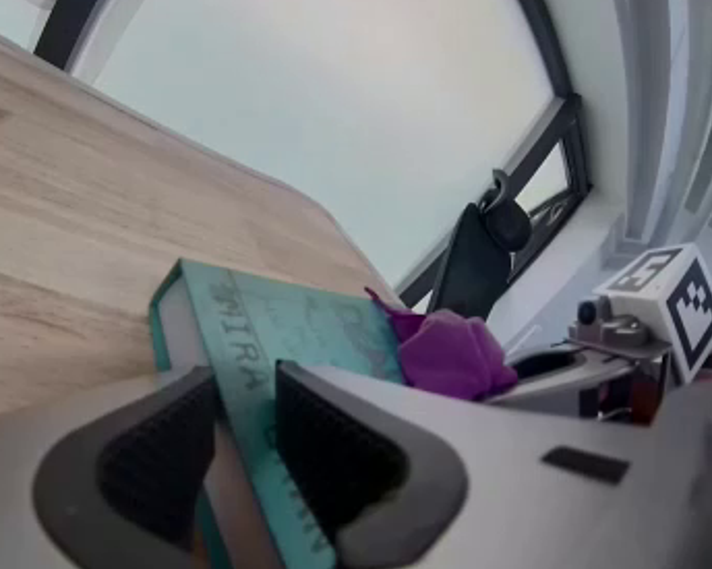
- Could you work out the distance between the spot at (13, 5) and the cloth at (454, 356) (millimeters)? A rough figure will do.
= 894
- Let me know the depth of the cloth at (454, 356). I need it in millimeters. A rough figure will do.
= 202
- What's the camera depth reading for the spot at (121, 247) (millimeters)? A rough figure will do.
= 140
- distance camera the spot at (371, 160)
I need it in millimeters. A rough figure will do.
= 969
